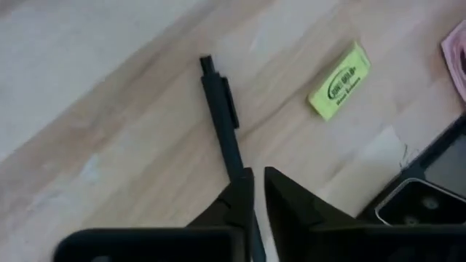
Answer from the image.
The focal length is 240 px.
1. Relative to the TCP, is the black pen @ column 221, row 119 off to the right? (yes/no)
no
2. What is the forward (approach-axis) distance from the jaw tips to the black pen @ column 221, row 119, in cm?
Still 3 cm.
